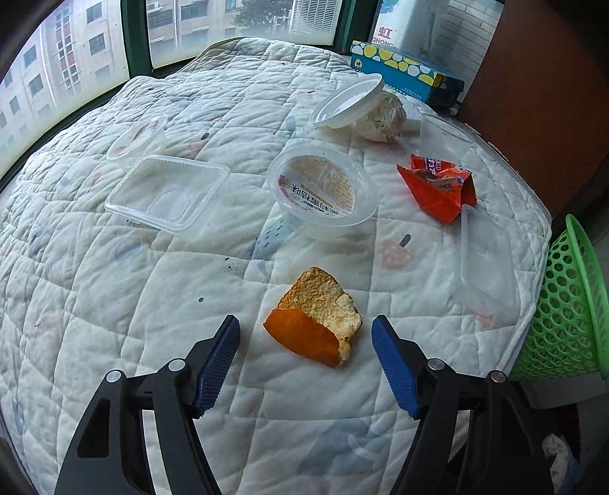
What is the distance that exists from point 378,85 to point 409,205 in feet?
0.398

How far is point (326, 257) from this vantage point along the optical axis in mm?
152

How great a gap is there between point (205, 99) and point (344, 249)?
0.301 metres

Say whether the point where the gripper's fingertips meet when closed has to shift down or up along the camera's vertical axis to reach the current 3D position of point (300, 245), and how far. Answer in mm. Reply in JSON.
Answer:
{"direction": "up", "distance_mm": 44}

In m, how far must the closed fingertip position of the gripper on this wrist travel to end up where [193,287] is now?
0.069

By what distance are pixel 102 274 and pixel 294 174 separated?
6.20 inches

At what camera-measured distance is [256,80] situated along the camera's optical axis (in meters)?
0.306

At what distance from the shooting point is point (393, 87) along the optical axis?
1.197ft

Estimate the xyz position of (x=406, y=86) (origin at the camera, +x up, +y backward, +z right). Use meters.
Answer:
(0.344, -0.339, 0.204)

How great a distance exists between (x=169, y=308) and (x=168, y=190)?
10.3 cm

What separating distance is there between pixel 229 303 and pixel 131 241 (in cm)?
9.5

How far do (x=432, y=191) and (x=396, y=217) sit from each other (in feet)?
0.124

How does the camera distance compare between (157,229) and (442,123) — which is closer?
(157,229)

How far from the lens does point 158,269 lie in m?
0.134

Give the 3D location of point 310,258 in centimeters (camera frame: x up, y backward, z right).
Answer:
(0.0, -15.0, 0.4)

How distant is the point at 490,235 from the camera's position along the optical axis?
0.184 metres

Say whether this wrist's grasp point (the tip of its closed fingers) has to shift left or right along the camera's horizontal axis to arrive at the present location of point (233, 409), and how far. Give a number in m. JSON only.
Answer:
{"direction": "left", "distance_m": 0.037}

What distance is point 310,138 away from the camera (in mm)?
220

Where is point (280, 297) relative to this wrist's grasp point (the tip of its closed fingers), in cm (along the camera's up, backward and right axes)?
(1.2, -0.5, -1.4)

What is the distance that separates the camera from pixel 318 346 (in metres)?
0.105

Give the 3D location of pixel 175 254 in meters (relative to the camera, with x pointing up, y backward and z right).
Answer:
(0.003, -0.141, -0.086)

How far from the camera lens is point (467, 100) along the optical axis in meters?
0.309

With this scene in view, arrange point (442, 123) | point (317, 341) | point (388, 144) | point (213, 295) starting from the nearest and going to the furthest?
point (317, 341), point (213, 295), point (388, 144), point (442, 123)

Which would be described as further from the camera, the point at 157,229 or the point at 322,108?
the point at 322,108

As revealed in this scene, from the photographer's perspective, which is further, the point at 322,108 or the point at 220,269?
the point at 322,108

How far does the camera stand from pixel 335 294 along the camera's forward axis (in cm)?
12.3

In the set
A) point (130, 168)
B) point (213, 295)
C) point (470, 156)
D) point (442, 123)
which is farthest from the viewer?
point (442, 123)
